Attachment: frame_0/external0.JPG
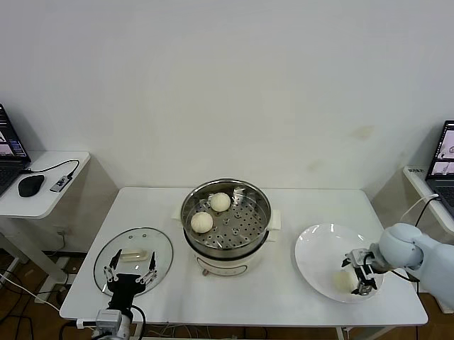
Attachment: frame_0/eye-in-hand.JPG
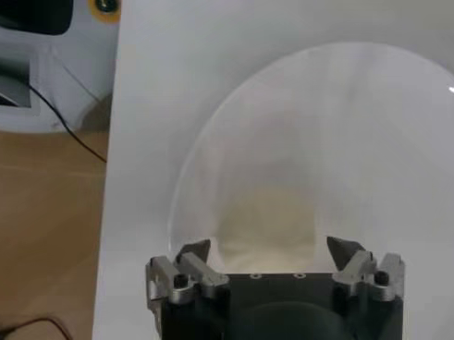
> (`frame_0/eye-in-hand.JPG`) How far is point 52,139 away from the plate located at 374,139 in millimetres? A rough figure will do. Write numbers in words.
One thousand one millimetres.
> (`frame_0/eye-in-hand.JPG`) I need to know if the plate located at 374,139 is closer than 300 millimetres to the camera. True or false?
True.
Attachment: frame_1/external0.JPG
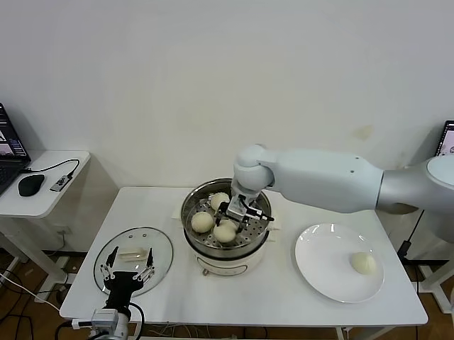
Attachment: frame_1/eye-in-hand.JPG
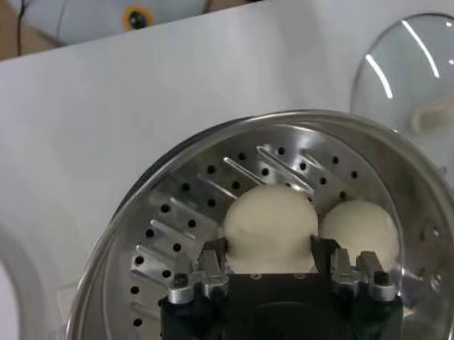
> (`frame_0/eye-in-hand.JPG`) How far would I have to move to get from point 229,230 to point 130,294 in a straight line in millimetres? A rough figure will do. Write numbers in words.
Ninety-five millimetres.
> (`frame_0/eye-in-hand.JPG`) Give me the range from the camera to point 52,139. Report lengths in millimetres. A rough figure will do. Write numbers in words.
Nine hundred ninety-eight millimetres.
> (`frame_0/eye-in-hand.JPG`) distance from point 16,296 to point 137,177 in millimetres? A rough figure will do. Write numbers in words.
One thousand nineteen millimetres.
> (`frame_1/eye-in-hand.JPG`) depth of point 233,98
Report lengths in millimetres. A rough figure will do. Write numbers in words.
Four hundred millimetres.
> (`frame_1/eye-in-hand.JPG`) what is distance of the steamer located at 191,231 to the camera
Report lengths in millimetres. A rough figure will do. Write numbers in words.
Two hundred fifty-three millimetres.
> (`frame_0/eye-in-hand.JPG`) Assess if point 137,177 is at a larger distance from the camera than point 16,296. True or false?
False.
